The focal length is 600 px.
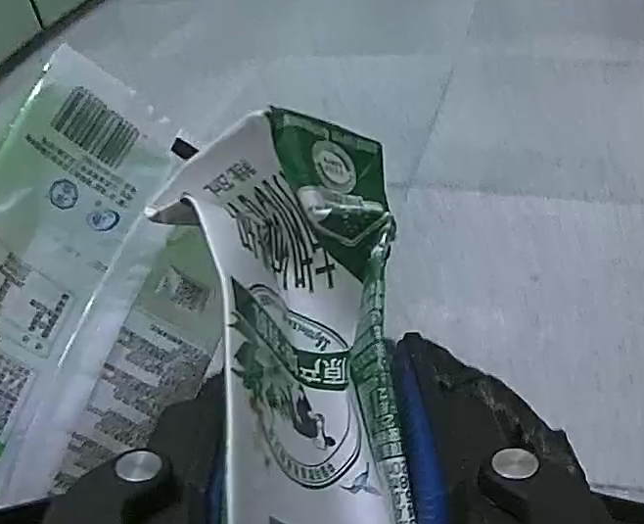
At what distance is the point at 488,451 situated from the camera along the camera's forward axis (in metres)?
0.087

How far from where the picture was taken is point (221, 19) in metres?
1.825

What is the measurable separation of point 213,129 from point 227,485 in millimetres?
1290

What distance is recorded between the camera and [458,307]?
0.828 meters

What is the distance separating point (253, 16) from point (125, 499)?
1.882m

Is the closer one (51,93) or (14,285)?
(14,285)

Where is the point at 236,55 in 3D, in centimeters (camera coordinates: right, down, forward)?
(-23.8, -56.6, 158.1)

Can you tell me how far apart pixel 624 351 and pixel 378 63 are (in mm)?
927

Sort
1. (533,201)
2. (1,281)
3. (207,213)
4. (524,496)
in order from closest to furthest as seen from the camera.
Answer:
(524,496), (207,213), (1,281), (533,201)

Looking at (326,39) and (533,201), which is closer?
(533,201)

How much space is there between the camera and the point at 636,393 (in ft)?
2.183

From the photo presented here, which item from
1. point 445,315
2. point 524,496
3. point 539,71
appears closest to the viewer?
point 524,496

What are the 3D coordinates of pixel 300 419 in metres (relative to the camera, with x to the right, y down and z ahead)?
(-0.003, 0.026, 0.097)

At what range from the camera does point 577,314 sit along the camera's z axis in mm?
772

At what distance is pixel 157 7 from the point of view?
207.7 centimetres

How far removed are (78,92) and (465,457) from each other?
0.185 m

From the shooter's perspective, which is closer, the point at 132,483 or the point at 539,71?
the point at 132,483

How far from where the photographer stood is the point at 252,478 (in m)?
0.083

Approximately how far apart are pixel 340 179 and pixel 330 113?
116.9cm

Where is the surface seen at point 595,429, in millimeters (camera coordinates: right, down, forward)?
(324, 207, 649)

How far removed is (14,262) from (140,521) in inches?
4.72

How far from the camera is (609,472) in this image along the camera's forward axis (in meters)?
0.605

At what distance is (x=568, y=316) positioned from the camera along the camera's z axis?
77.2cm
